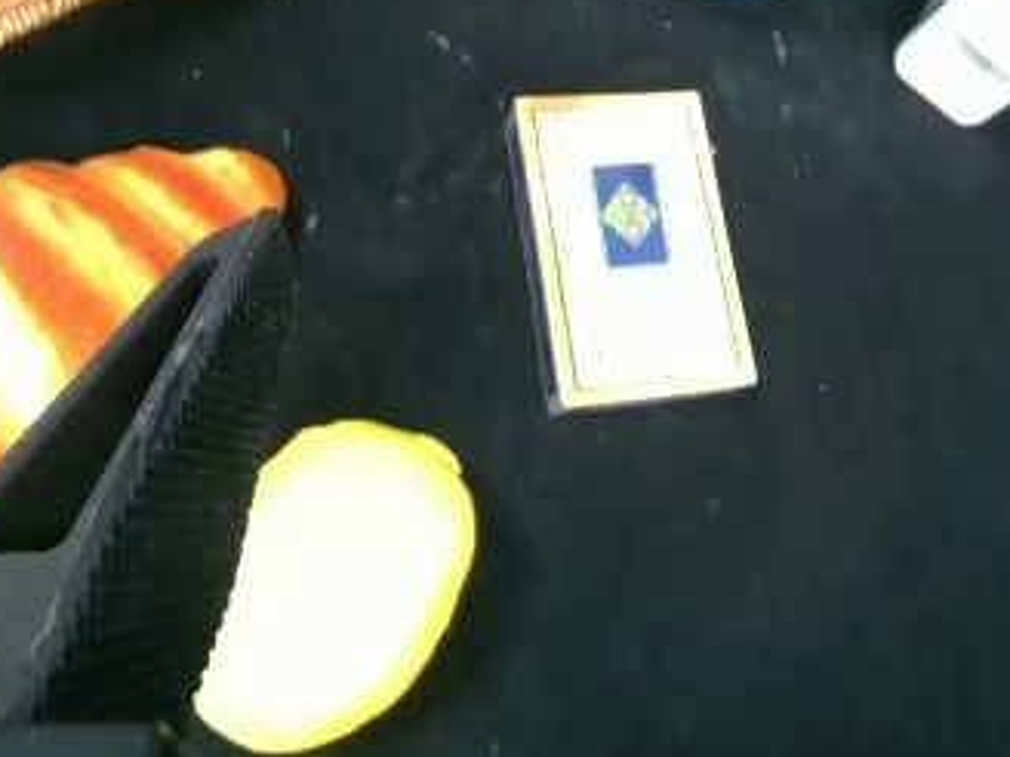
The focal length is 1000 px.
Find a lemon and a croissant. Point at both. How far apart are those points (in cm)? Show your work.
Lemon: at (361, 515), depth: about 22.5 cm
Croissant: at (4, 278), depth: about 22.3 cm
Gap across the image: about 9.7 cm
Depth gap = 22.5 - 22.3 = 0.2 cm
Distance = sqrt(gap across the image^2 + depth gap^2) = sqrt(9.7^2 + 0.2^2) = 9.7 cm
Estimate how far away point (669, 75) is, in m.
0.347
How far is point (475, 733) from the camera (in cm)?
26.5
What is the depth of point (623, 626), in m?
0.284
